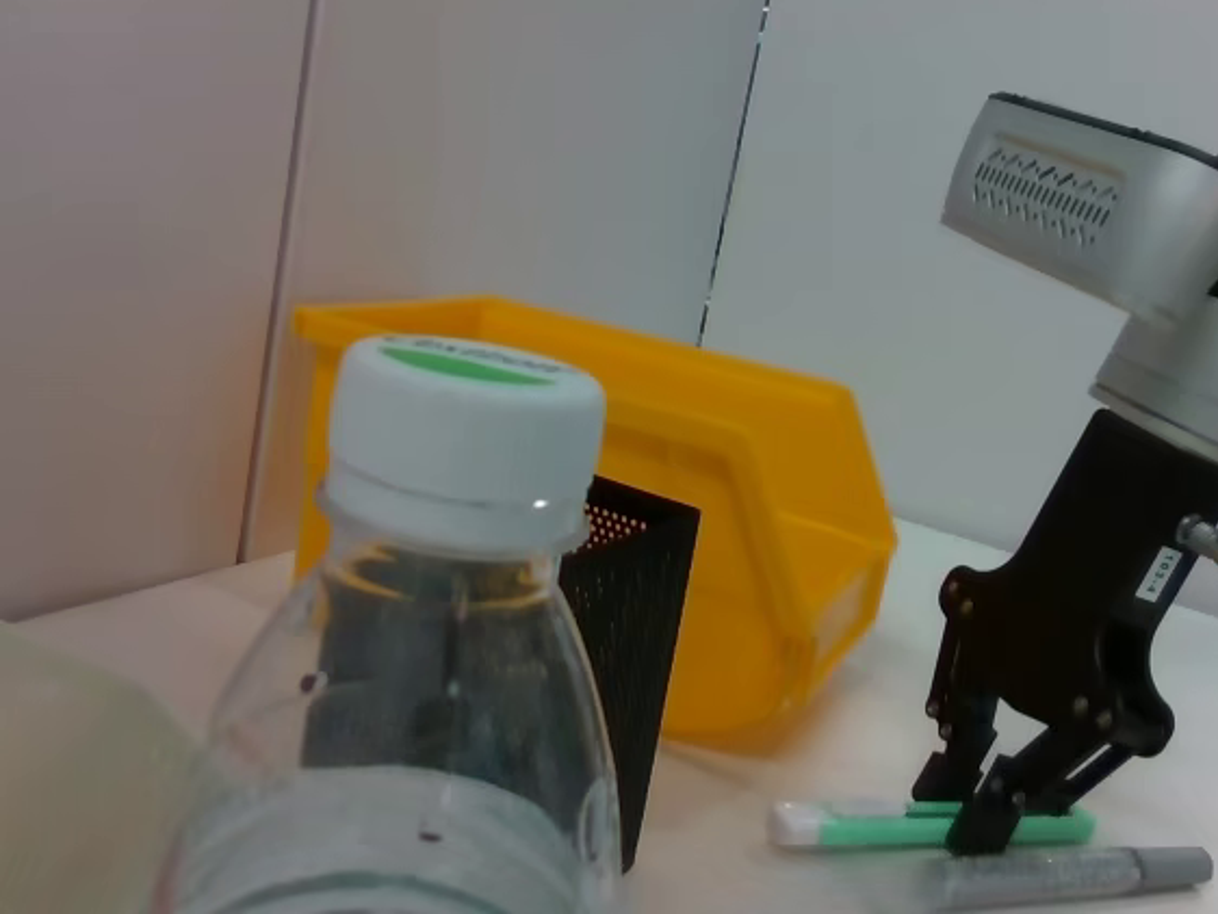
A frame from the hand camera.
Question: Quick check: width of the bottle cap at <464, 442>?
Answer: About 0.030 m

Question: What's the depth to the bottle cap at <464, 442>?
Answer: About 0.144 m

Question: Distance of the yellow bin from the lens?
Answer: About 0.442 m

